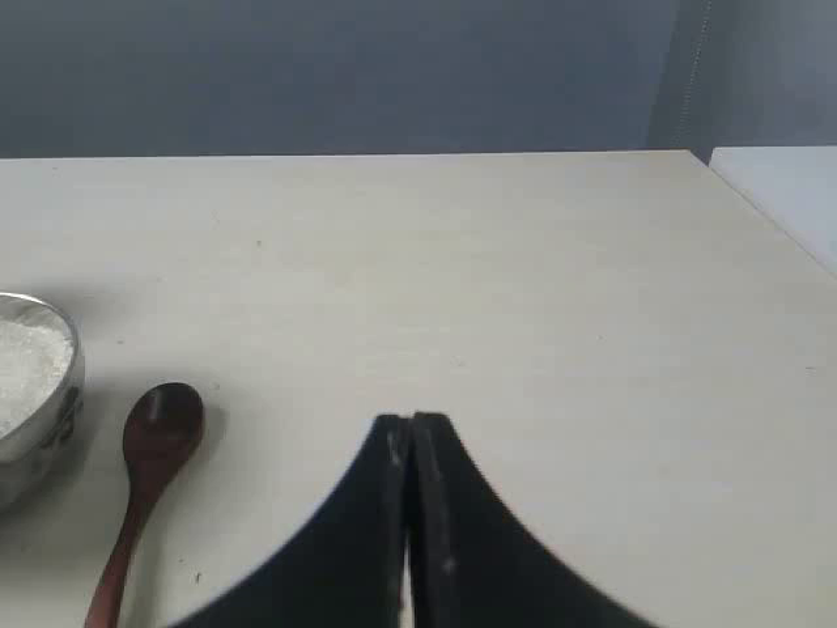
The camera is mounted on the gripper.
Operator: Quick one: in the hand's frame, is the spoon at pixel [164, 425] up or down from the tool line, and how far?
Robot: In the gripper frame, the vertical correction needed to align with the spoon at pixel [164, 425] is 111 millimeters down.
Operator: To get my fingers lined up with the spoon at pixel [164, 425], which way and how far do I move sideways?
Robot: The off-center distance of the spoon at pixel [164, 425] from the gripper centerline is 127 millimeters left.
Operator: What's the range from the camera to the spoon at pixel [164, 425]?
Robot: The distance from the camera to the spoon at pixel [164, 425] is 334 millimeters.
